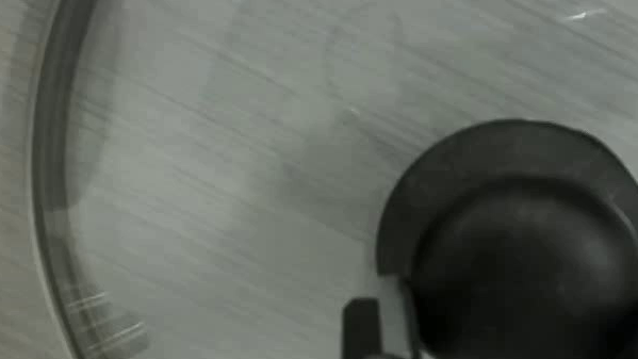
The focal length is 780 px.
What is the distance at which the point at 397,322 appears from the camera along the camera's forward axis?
0.468 feet

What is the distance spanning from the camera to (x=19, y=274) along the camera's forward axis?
238 millimetres

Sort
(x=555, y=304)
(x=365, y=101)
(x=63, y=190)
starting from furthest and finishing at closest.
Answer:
(x=63, y=190), (x=365, y=101), (x=555, y=304)

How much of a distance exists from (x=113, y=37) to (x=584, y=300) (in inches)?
5.63

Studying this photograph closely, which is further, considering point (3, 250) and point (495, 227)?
point (3, 250)

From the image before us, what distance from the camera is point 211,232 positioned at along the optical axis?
22.7 centimetres

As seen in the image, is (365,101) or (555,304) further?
(365,101)

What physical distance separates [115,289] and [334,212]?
71 millimetres

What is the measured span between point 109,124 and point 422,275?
0.111 m

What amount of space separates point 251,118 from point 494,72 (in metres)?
0.066

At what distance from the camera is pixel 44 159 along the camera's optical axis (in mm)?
228

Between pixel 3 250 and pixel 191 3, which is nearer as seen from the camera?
pixel 191 3

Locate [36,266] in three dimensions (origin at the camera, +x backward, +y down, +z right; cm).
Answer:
(-23.7, 2.6, -8.3)

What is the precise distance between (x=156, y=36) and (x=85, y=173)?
4.5 centimetres

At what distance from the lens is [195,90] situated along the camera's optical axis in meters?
0.219

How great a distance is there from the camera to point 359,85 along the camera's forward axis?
211mm

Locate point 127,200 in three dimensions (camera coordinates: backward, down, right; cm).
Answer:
(-22.9, 0.6, -5.5)

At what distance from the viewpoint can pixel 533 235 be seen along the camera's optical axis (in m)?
0.147

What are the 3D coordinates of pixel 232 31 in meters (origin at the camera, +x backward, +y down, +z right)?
(-0.213, -0.039, -0.023)

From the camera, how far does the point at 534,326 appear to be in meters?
0.148

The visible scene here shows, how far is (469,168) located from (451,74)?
0.181 ft

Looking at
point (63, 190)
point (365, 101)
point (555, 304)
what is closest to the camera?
point (555, 304)

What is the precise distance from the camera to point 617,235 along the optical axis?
146mm
